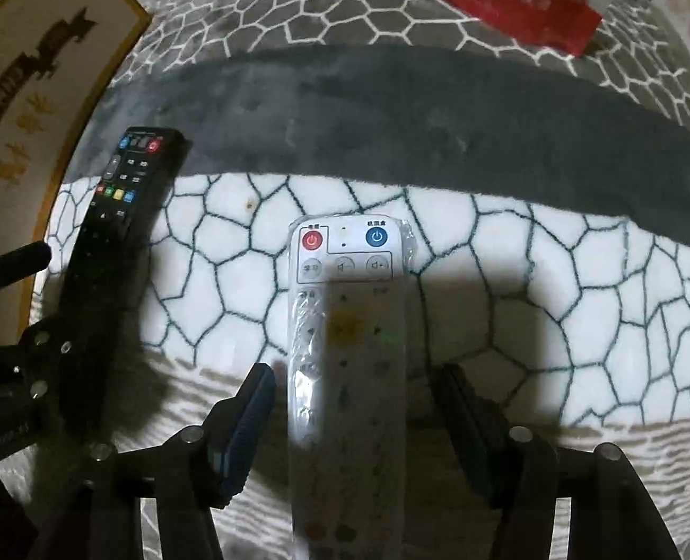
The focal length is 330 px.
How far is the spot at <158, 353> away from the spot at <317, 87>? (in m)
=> 0.161m
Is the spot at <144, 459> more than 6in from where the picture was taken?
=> no
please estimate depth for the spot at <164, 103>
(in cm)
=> 17.5cm
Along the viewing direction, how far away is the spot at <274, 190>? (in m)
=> 0.146m
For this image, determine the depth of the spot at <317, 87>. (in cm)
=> 15.3cm
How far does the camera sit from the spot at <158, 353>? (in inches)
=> 5.7in
